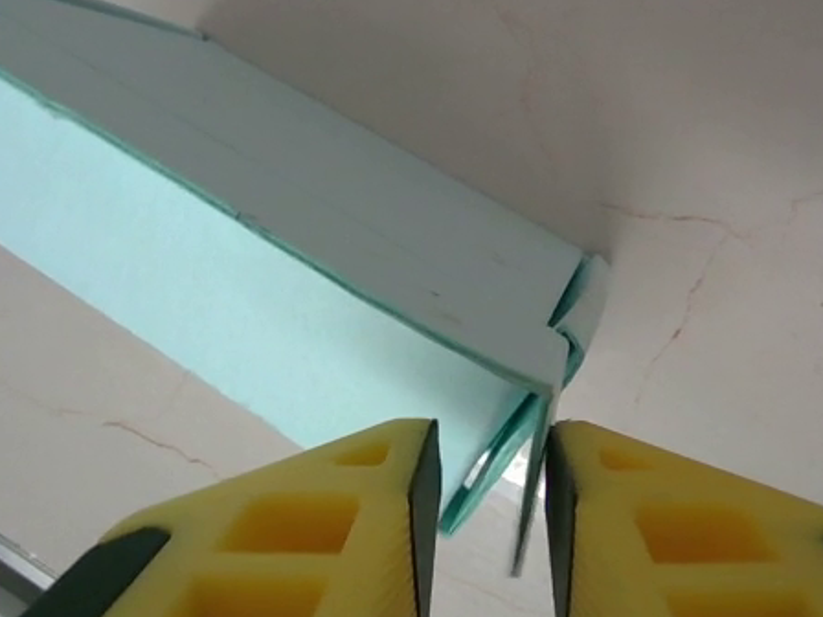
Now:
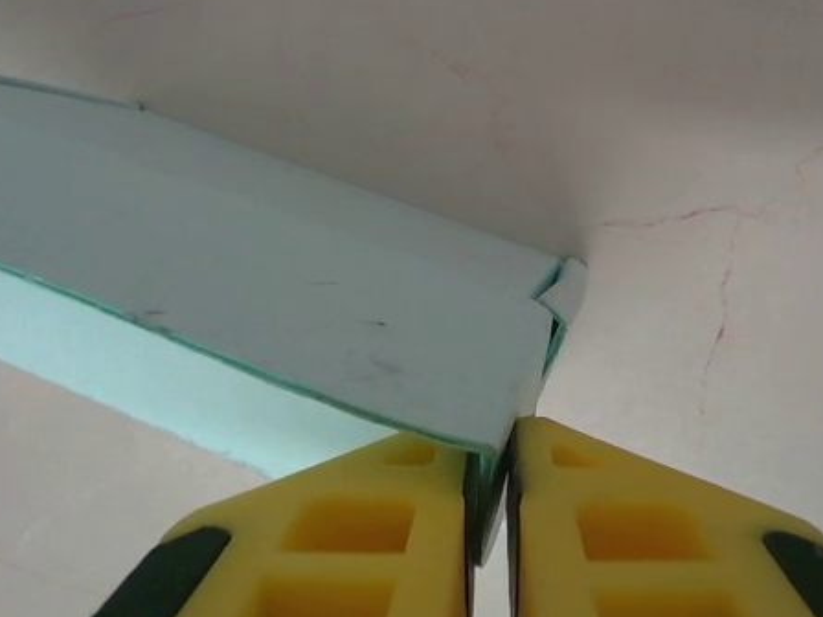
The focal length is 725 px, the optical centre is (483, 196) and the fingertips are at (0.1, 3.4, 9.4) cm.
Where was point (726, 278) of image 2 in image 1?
[697, 285]
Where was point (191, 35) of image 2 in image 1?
out of view
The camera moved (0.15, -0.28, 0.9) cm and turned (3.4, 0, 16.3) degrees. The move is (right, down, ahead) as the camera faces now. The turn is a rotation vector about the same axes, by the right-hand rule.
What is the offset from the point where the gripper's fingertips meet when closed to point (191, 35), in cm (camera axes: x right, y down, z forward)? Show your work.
Match in image 1: out of view, so can't triangulate
Depth ≈ 22.6 cm
Right of the camera = (x - centre x) × depth / focal length = (191 - 483) × 22.6 / 725 = -9.1 cm
Down from the camera = (y - centre y) × depth / focal length = (35 - 196) × 22.6 / 725 = -5.0 cm
From the fingertips = (right, down, depth) - fingertips = (-9.1, -5.0, 22.6) - (0.1, 3.4, 9.4) = (-9.2, -8.4, 13.2) cm
Between the fingers? no
